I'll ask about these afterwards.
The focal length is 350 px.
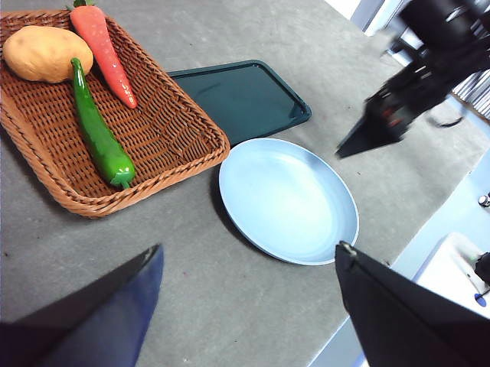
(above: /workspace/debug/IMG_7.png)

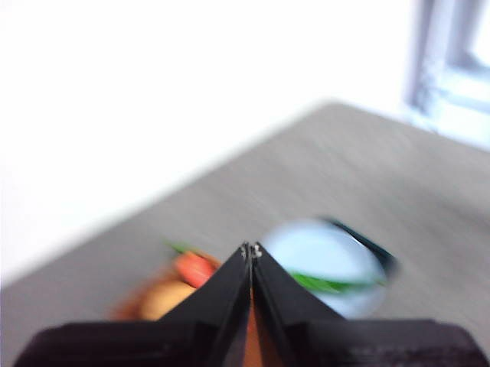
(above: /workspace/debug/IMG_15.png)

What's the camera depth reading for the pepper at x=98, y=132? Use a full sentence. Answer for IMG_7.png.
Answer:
The distance from the camera to the pepper at x=98, y=132 is 37.8 cm.
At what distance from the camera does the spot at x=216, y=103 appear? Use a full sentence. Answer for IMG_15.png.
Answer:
The scene depth at the spot at x=216, y=103 is 90.2 cm.
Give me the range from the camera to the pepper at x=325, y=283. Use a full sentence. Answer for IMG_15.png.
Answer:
The range from the camera to the pepper at x=325, y=283 is 60.6 cm.
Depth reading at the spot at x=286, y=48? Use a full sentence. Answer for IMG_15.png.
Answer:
The z-distance from the camera to the spot at x=286, y=48 is 99.3 cm.
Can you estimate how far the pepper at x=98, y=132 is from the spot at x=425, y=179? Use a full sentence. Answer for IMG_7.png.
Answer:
The spot at x=425, y=179 and the pepper at x=98, y=132 sit about 55.3 cm from each other.
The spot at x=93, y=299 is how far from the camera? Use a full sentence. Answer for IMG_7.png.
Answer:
The depth of the spot at x=93, y=299 is 8.8 cm.
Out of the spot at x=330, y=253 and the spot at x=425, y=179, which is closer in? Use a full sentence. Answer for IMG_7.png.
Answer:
Looking at the spot at x=330, y=253 and the spot at x=425, y=179, the camera sits closer to the spot at x=330, y=253.
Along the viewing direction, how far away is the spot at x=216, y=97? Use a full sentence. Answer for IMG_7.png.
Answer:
Looking through the camera, the spot at x=216, y=97 is about 55.8 cm away.
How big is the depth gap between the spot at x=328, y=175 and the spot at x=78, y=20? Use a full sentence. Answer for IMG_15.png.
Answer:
Along the depth axis, the spot at x=328, y=175 lies beyond the spot at x=78, y=20 by 23.8 cm.
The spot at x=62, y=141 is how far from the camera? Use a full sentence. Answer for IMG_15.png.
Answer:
The camera is separated from the spot at x=62, y=141 by 66.6 cm.
